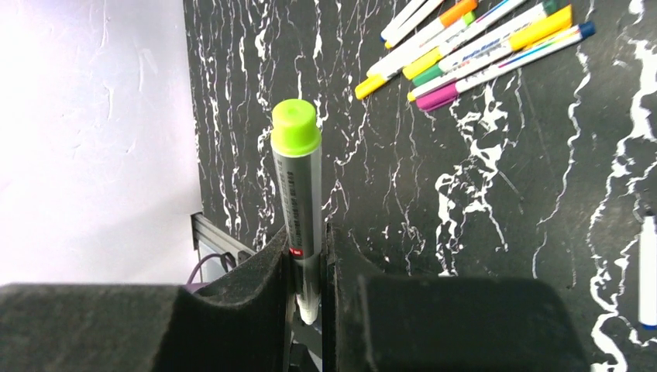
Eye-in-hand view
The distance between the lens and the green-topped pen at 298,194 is 9 cm.
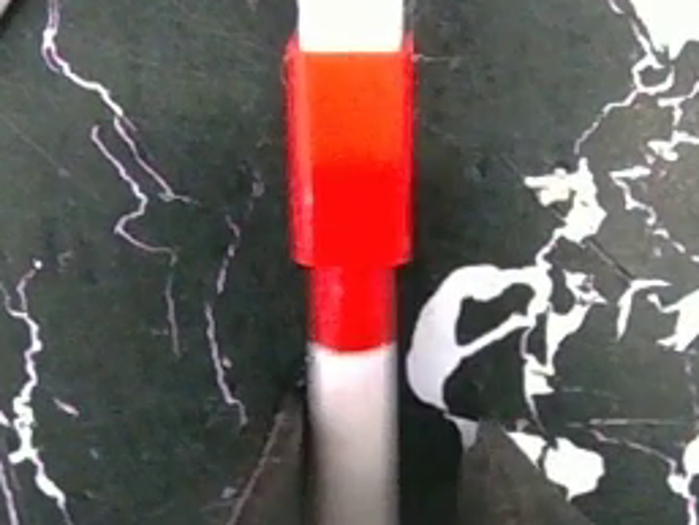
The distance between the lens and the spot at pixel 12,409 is 15 cm.
